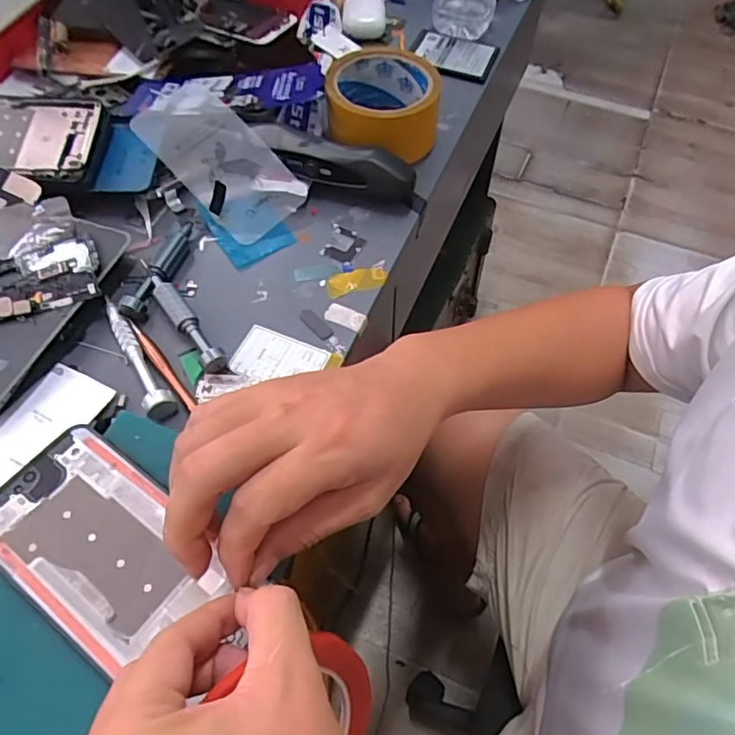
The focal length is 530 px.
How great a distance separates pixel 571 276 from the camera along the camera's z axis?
51.97 inches

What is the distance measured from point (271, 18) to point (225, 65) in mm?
63

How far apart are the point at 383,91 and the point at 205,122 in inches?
6.47

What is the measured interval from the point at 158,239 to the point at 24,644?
0.280 metres

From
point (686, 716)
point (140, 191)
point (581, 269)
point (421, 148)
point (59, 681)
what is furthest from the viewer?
point (581, 269)

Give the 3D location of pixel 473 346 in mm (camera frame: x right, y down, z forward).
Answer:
(69, -13, 334)

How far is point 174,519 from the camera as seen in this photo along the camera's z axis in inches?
9.05

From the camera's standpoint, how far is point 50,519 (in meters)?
0.289

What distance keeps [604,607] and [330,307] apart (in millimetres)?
272

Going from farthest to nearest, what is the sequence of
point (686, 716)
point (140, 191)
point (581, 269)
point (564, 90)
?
point (564, 90)
point (581, 269)
point (140, 191)
point (686, 716)

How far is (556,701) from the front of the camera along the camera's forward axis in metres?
0.346

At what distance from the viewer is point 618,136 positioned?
1602 mm

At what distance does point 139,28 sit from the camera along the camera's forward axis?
0.527 m

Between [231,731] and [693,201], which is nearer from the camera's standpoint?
[231,731]

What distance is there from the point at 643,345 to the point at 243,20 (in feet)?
1.566

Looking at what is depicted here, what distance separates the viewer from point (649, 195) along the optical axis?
146.0 centimetres

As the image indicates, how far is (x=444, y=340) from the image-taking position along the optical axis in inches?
13.25

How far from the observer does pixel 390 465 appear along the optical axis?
0.263 metres

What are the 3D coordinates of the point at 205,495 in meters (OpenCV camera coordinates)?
(-0.069, 0.055, 0.229)

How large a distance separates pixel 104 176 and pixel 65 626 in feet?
1.058

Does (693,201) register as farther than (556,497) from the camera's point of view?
Yes

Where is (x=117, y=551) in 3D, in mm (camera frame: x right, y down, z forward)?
(-128, 95, 279)

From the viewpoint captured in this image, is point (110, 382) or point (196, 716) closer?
point (196, 716)
